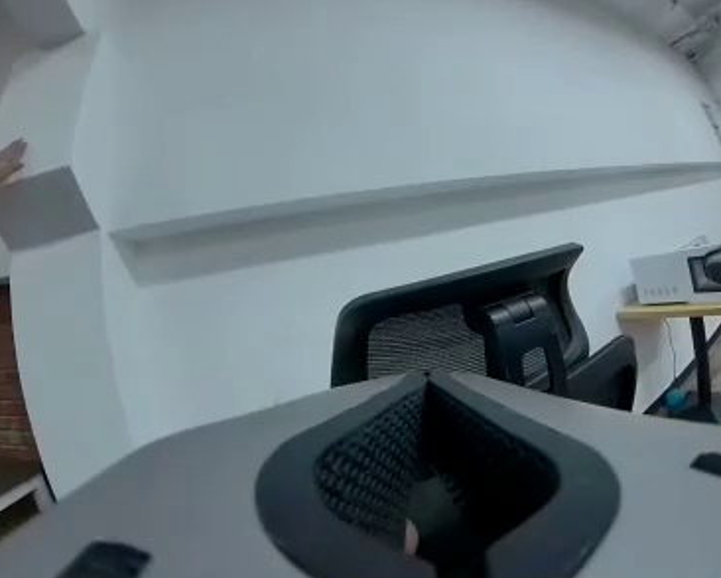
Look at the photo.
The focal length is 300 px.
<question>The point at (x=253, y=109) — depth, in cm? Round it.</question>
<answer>Approximately 90 cm</answer>
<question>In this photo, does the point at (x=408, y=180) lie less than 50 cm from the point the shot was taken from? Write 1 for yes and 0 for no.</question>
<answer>0</answer>
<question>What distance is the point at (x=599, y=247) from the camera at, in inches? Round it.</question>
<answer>Approximately 49 in</answer>
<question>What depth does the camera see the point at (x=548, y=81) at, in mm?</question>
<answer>Approximately 1129 mm</answer>
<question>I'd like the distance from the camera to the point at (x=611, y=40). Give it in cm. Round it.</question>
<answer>Approximately 132 cm</answer>
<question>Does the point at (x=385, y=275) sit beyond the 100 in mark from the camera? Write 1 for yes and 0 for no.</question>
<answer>0</answer>
